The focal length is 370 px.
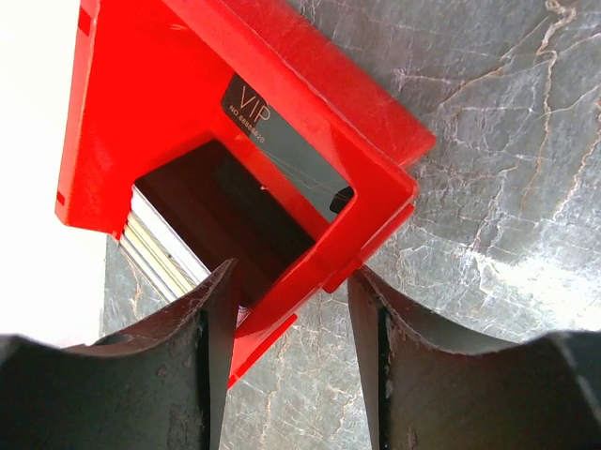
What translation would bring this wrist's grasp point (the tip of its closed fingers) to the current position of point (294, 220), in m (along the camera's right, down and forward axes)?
(0.000, -0.021, 0.055)

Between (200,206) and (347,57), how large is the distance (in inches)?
3.97

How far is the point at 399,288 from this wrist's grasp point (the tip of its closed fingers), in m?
0.07

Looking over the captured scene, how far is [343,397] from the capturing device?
236mm

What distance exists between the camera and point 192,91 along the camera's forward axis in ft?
0.58

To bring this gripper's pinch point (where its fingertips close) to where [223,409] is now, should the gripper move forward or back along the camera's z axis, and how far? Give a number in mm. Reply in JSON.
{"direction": "back", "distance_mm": 37}

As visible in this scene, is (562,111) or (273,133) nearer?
(562,111)

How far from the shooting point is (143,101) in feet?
0.54

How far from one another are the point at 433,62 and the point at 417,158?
3.8 centimetres

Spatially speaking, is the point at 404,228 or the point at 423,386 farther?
the point at 404,228

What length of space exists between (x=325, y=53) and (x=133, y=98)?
0.09 metres

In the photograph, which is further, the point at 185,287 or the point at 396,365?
the point at 185,287

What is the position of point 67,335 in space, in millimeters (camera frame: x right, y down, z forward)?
(-248, 117, 390)

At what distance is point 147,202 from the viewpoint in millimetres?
182

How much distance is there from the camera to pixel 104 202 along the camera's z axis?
18.6cm

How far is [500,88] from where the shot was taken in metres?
0.13

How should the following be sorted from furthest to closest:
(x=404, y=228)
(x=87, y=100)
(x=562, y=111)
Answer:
1. (x=404, y=228)
2. (x=87, y=100)
3. (x=562, y=111)

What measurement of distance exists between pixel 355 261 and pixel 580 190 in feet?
0.29

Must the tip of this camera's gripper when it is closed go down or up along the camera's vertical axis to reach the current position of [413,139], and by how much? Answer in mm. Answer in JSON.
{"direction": "up", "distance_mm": 52}

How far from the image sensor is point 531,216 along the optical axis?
14.2cm

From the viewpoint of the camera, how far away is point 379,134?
13.9cm

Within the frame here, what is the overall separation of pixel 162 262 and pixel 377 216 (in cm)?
13.3

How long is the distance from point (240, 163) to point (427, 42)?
113 millimetres

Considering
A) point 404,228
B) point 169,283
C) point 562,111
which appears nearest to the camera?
point 562,111

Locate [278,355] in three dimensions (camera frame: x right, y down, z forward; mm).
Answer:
(-14, 91, 257)

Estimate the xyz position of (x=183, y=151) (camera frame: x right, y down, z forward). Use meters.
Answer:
(-0.062, -0.041, 0.199)

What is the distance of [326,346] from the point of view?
0.23 meters
